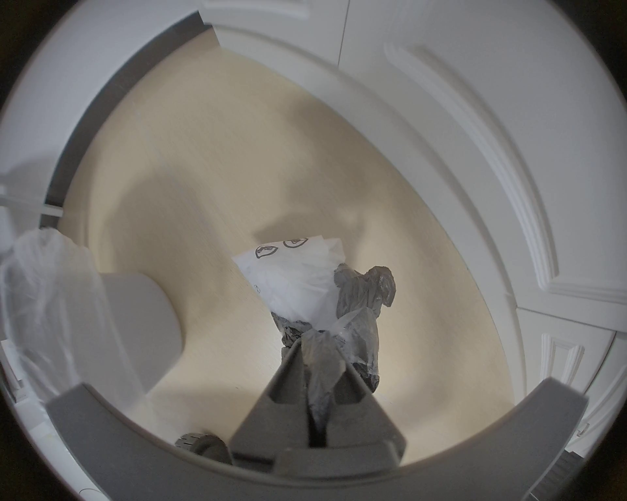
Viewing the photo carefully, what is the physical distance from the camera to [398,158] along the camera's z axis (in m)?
0.202

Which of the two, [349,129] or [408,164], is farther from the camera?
[349,129]

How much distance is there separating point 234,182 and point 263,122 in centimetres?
10.8

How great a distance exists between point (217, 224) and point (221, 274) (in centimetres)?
7.0

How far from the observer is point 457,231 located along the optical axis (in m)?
0.201

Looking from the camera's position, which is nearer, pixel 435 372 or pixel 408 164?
pixel 408 164

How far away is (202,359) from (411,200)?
0.413 m

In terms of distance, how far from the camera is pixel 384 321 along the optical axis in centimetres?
22.6

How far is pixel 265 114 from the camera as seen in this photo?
0.722 ft

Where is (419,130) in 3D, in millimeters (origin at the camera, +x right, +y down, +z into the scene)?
(106, -121, 129)

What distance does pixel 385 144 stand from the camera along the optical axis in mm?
198

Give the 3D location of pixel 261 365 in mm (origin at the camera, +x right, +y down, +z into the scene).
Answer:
(-77, 170, 216)

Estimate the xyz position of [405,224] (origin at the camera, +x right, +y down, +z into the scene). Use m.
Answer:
(0.136, -0.039, 0.230)

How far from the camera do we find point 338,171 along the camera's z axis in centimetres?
22.6

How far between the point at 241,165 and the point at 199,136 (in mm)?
109

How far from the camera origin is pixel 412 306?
22.8 centimetres

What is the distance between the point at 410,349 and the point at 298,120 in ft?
1.332

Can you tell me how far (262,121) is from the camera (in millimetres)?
220

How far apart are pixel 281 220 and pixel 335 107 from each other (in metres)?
0.193

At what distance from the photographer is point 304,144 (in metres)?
0.223
